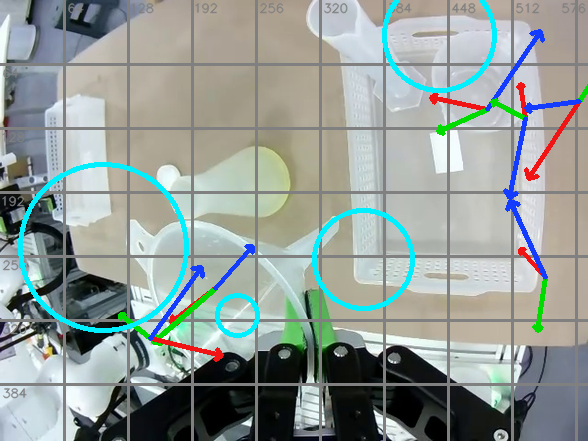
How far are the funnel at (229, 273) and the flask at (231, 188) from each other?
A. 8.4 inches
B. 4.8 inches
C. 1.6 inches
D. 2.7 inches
A
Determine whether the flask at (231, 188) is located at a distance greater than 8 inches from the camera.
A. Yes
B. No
A
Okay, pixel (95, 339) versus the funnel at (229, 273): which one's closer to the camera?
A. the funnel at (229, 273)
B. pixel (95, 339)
A
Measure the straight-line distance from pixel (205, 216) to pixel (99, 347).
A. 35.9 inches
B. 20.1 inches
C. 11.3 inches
B
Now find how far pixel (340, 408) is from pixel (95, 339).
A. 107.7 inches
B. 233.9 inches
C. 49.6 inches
A
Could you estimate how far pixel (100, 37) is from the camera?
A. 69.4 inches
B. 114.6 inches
A
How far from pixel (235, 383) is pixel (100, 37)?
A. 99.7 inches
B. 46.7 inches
A
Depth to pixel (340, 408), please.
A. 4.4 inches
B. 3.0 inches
B
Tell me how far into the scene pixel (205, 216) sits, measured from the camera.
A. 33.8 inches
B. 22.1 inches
B
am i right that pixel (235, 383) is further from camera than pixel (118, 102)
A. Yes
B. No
B
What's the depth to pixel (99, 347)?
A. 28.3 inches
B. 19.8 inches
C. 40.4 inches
A
